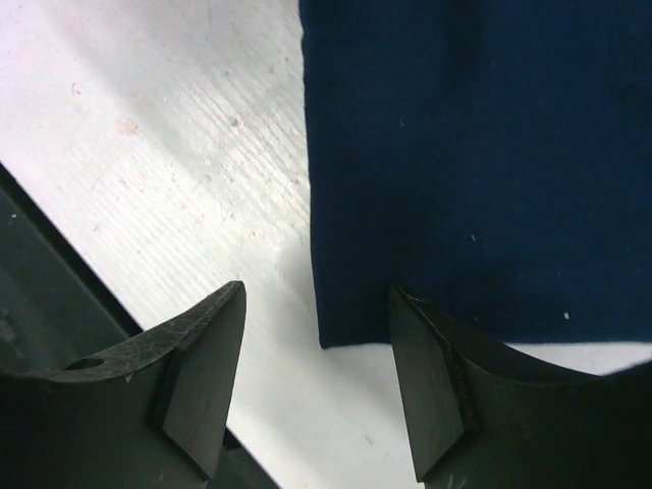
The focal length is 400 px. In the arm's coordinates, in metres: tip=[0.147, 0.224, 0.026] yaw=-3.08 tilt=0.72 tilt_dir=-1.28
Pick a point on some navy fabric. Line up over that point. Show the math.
Navy fabric: at (481, 127)
Going straight down, the gripper lands at: (328, 276)
Offset right in the image ≈ 0.059 m
Offset up in the image ≈ 0.060 m
Image right, in the arm's axes = (cos(yaw), sin(yaw)) = (cos(-3.08), sin(-3.08)) = (-0.998, -0.062)
Image up, in the arm's axes = (-sin(yaw), cos(yaw)) = (0.062, -0.998)
Move = offset right × image right + offset up × image up = 0.059 × (-0.998, -0.062) + 0.060 × (0.062, -0.998) = (-0.055, -0.064) m
Goal = tip + move = (0.147, 0.224) + (-0.055, -0.064) = (0.092, 0.160) m
Distance to move = √((-0.055)² + (-0.064)²) = 0.084 m
Already lined up (within 0.02 m)? 0.084 ≥ 0.02, so no
